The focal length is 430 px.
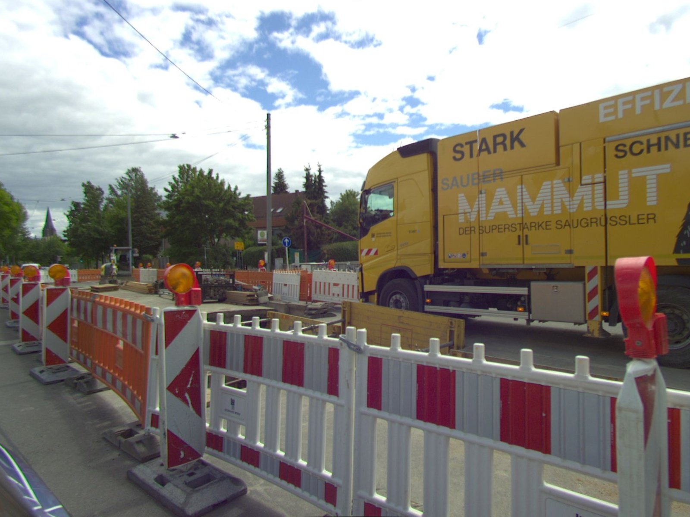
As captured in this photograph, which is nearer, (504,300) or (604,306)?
(604,306)

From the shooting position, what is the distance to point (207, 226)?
1730 inches

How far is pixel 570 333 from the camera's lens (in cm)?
791

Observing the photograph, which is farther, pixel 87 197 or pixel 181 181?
pixel 87 197

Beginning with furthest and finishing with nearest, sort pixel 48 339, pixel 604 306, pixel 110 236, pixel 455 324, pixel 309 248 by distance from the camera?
pixel 110 236
pixel 309 248
pixel 48 339
pixel 455 324
pixel 604 306

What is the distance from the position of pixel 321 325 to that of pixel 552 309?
483 cm

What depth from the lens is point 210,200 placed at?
44.3m

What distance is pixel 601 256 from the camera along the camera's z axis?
235 inches

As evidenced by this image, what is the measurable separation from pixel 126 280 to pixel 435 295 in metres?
22.6

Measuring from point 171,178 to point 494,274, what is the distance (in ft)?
155

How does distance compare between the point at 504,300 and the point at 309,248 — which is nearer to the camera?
the point at 504,300

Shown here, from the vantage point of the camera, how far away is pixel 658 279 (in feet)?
3.96

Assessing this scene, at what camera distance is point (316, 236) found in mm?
32733

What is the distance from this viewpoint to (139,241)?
217ft

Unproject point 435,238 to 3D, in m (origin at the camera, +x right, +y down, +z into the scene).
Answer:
(1.76, -0.37, 8.25)

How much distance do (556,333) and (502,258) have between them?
81.0 inches

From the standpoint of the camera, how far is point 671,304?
1231mm

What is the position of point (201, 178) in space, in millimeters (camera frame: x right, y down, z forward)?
(-14050, -7631, 42547)

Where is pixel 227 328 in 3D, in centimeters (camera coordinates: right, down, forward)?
(-293, 172, 1089)

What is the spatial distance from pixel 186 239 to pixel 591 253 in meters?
40.3

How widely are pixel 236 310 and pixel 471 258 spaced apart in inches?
254

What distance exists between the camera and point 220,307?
11.9 m

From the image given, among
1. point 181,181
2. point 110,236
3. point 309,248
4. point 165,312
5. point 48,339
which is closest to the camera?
point 48,339
